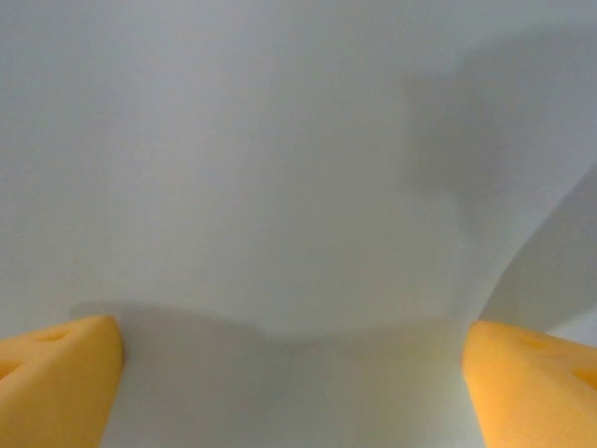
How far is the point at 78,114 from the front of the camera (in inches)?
3.28

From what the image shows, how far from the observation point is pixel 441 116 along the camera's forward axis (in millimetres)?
84

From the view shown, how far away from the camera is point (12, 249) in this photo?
88mm

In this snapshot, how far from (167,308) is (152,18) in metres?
0.06

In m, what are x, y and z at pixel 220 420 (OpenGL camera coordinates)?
(-0.019, -0.047, -0.095)

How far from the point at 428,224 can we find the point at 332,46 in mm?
43

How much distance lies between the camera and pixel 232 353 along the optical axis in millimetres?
92

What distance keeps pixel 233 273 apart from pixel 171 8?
58 millimetres

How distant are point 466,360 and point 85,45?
110 mm

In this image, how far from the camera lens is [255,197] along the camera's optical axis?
0.284 feet

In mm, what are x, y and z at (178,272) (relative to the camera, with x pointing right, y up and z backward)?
(-27, -11, -89)

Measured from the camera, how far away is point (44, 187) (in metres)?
0.09

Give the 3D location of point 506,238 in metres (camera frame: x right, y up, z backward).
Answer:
(0.046, -0.003, -0.089)

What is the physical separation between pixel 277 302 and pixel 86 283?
0.145ft

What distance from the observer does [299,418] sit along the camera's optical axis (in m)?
0.10

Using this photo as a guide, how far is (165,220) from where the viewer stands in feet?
0.29

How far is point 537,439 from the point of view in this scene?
0.226 feet
